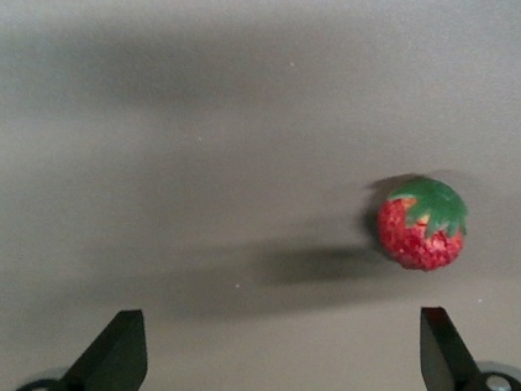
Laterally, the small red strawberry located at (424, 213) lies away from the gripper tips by 4.7 cm to the right.
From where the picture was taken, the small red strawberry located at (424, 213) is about 16.1 cm away.
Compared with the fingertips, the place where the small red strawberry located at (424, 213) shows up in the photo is higher.
